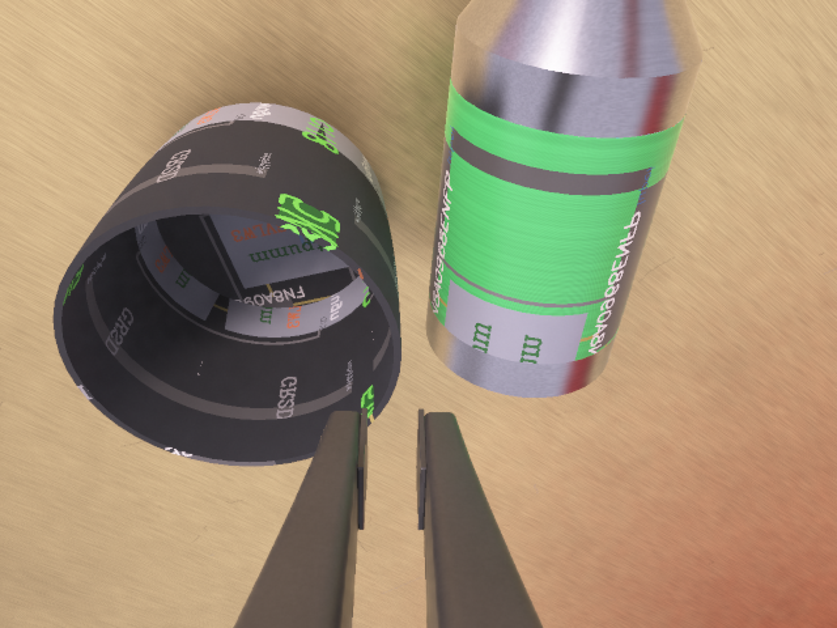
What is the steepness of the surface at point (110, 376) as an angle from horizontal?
89°
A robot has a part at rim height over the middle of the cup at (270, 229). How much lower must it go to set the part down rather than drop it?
75 millimeters
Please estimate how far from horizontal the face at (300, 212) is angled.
89°
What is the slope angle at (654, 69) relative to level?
39°
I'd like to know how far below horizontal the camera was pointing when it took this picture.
52°
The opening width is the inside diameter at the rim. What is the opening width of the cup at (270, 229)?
93 millimeters
